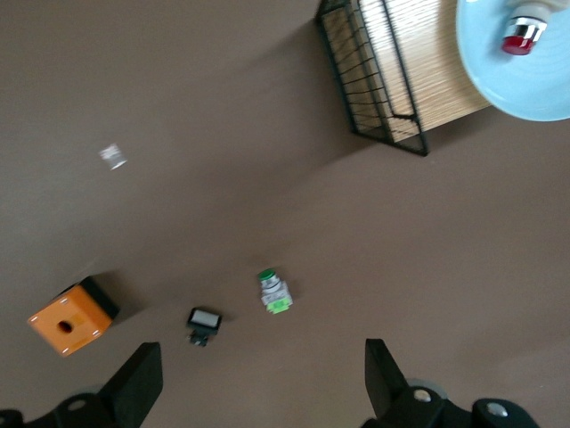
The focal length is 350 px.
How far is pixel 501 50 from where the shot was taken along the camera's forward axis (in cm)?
30.1

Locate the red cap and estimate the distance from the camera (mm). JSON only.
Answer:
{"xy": [517, 40], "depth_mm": 287}

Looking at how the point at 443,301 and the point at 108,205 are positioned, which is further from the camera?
the point at 443,301

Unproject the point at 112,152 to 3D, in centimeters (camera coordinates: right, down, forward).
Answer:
(-24.4, -9.2, 47.9)

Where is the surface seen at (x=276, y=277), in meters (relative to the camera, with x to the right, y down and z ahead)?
(-0.017, 0.092, 0.534)

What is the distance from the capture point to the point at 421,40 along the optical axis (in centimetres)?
29.9

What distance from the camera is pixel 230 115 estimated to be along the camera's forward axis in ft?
1.540

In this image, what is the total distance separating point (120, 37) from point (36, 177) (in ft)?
0.756

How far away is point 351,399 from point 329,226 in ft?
1.113

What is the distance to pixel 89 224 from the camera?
51.0 centimetres

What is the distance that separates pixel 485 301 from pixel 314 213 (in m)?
0.329

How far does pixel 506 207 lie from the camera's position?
52.1 cm

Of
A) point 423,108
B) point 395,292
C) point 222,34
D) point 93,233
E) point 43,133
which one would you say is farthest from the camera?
point 395,292

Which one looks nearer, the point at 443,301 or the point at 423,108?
the point at 423,108

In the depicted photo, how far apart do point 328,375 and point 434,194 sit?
0.361m

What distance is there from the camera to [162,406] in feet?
2.038

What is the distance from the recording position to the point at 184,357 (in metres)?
0.590

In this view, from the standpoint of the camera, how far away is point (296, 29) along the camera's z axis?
44.0 cm
